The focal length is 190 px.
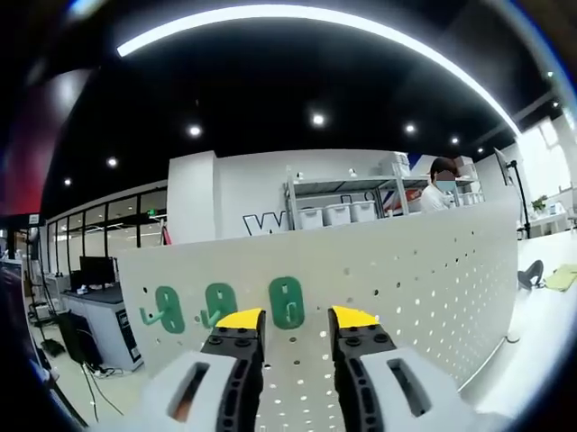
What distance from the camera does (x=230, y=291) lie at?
0.135 m

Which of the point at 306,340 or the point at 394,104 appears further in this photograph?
the point at 394,104

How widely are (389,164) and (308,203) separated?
4.527ft

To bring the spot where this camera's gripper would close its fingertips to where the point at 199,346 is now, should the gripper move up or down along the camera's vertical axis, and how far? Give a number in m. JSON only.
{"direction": "down", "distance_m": 0.060}

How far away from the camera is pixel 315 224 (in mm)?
2105

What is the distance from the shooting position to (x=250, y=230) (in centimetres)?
255.2

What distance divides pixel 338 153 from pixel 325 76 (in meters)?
1.346

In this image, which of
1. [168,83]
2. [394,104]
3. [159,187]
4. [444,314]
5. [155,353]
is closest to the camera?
[155,353]

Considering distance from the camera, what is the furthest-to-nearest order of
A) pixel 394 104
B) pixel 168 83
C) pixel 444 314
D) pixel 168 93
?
pixel 394 104 > pixel 168 93 > pixel 168 83 > pixel 444 314

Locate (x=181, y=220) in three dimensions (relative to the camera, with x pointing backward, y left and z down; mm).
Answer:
(-2179, 1454, -2)

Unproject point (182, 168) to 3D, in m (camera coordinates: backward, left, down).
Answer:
(-2.288, 1.559, -0.725)

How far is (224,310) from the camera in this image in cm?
13.2

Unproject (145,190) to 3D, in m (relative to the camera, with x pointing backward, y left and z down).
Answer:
(-2.789, 2.807, -0.568)

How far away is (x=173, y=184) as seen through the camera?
2.236 metres

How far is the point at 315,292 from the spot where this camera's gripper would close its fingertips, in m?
0.028

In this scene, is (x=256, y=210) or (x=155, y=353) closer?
(x=155, y=353)

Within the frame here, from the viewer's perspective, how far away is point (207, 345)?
0.069 meters

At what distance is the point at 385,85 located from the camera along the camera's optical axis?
1902mm

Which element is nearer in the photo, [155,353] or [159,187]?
[155,353]

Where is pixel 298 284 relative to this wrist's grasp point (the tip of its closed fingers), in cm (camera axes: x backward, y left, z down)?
(-1.7, -0.7, 0.0)

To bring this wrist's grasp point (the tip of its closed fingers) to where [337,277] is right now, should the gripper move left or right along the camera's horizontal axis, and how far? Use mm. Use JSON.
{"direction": "right", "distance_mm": 38}

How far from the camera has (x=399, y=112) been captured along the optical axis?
2388 millimetres

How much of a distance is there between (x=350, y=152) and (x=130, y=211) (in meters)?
4.277

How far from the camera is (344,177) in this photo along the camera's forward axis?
7.349ft

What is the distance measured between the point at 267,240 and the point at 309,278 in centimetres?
4.4

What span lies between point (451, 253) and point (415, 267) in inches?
2.60

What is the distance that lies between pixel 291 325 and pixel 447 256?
0.185m
